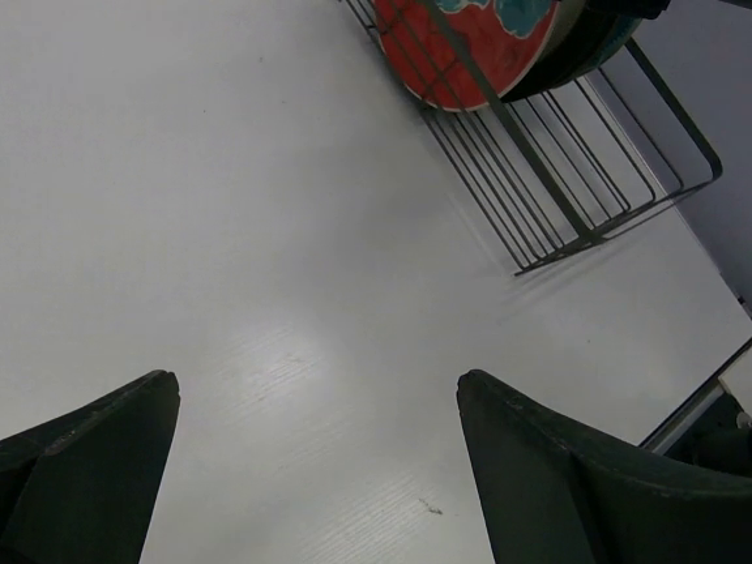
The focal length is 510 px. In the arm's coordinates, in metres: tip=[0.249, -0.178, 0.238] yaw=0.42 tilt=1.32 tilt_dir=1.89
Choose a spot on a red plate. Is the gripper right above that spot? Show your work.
Red plate: at (504, 31)
Going straight down, the gripper lands at: (212, 471)
Error right in the image ≈ 0.198 m
Error up in the image ≈ 0.357 m
Image right, in the arm's axes = (cos(yaw), sin(yaw)) = (cos(0.42), sin(0.42)) = (0.913, 0.408)
Image up, in the arm's axes = (-sin(yaw), cos(yaw)) = (-0.408, 0.913)
Move = error right · image right + error up · image up = 0.198 · (0.913, 0.408) + 0.357 · (-0.408, 0.913) = (0.035, 0.407) m
Target = tip + move = (0.249, -0.178) + (0.035, 0.407) = (0.284, 0.229) m
Length of the move = √(0.035² + 0.407²) = 0.409 m
Lined up (within 0.02 m)? 0.409 ≥ 0.02, so no
